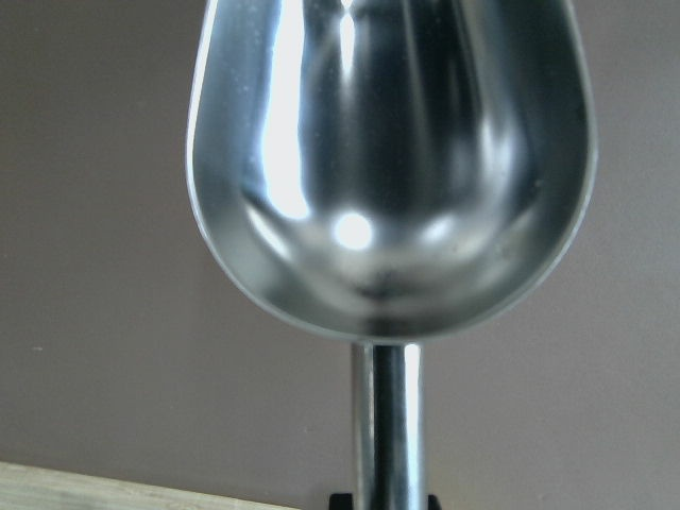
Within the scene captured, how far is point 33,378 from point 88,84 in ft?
0.659

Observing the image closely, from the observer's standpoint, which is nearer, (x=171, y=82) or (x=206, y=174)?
(x=206, y=174)

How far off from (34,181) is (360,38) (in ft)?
0.835

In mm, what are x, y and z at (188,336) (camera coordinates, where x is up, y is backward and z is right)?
(-56, -332, -103)

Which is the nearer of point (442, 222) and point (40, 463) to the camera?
point (442, 222)

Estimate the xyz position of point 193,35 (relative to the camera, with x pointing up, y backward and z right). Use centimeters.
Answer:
(12.8, -28.8, -8.6)

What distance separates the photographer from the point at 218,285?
0.324 m

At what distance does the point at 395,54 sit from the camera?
142 millimetres

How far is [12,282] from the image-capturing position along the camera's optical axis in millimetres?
319

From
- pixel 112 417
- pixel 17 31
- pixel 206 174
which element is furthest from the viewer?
pixel 112 417

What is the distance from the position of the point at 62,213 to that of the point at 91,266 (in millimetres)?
38

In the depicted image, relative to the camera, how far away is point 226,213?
5.14 inches

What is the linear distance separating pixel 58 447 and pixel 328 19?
1.154ft

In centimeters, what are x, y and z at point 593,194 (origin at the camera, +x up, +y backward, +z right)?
(3.8, -31.7, 16.2)

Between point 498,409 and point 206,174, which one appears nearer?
point 206,174

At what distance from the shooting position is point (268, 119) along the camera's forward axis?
13.6cm

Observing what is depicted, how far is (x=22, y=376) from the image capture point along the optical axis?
1.099 ft

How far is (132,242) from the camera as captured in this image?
0.316 meters

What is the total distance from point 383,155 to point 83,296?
0.866ft

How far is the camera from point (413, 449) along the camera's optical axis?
104mm

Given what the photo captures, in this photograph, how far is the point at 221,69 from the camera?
5.22 inches

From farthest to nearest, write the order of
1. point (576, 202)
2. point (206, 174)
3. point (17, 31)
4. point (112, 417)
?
point (112, 417) → point (17, 31) → point (576, 202) → point (206, 174)

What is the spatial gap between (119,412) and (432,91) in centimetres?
31.4
